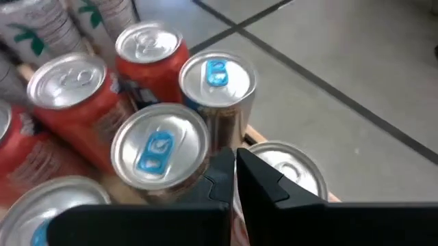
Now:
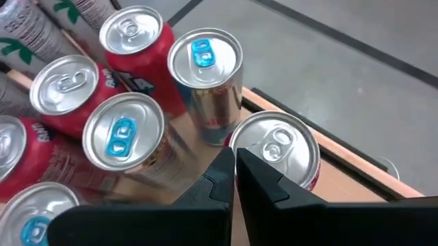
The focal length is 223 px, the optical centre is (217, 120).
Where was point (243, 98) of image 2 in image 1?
[246, 134]
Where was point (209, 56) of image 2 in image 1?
[222, 77]
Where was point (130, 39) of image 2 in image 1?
[145, 51]
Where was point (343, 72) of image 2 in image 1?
[343, 132]
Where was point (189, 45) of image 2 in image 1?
[204, 63]
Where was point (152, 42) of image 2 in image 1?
[167, 57]
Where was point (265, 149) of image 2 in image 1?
hidden
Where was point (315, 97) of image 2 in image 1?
[313, 151]
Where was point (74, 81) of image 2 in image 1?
[78, 79]
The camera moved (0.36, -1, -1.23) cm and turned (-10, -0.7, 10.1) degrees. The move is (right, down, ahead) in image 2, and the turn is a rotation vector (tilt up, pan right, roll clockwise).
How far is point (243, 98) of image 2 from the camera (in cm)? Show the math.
In image 1: (246, 134)
Lens distortion: small
Without the rotation = (246, 134) rotated by (10, 0.7, -10.1) degrees = (248, 90)
Parallax in y = 90 - 98 = -8 px, too small to triangulate
Depth ≈ 32.8 cm
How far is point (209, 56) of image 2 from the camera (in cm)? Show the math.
In image 1: (222, 77)
Lens distortion: small
Without the rotation = (222, 77) rotated by (10, 0.7, -10.1) degrees = (213, 35)
Parallax in y = 35 - 56 = -21 px
Pixels from centre = 35 - 120 = -85 px
Depth = (focal length * move down - pixels from centre * move ahead) / parallax = (223 * (-1) - (-85) * (-1.23)) / (-21) = (-223 - 104.55) / (-21) = -327.55 / (-21) = 15.6 cm
